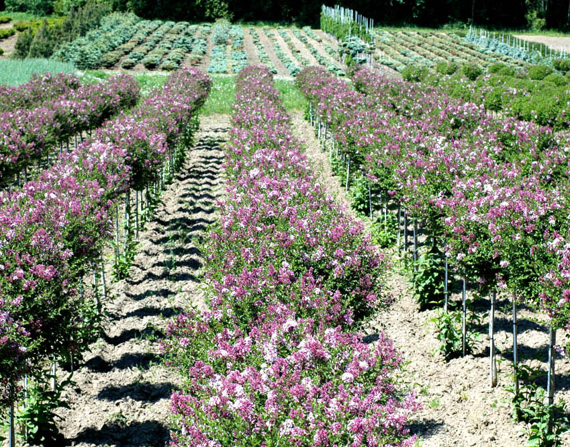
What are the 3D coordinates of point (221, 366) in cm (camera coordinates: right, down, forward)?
(-57, 129, 529)

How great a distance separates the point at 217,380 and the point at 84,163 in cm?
738

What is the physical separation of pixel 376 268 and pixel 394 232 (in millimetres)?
7237

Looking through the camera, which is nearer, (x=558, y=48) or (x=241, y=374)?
(x=241, y=374)

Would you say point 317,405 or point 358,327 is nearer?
point 317,405

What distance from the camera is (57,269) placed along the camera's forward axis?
706 cm

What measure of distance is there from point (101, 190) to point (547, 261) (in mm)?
6843

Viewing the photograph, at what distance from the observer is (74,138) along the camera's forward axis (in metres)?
26.1

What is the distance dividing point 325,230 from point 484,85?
2002 cm

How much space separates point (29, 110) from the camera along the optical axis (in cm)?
1895

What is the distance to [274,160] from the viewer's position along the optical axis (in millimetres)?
10914

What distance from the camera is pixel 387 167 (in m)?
12.5

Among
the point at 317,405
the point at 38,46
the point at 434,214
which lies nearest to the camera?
the point at 317,405

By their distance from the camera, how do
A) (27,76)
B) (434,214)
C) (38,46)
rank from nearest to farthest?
(434,214) < (27,76) < (38,46)

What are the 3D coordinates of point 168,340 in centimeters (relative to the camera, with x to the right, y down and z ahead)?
(-120, 120, 602)

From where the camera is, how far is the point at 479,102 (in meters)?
22.2

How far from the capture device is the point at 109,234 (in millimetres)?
9133

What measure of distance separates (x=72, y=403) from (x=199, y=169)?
14.5m

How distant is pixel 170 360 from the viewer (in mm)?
6074

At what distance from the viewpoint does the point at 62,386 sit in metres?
7.75

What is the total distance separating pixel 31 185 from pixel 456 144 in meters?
8.02

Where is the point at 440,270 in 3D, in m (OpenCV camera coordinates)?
(2.90, 0.88, 10.96)

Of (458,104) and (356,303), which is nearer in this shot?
(356,303)
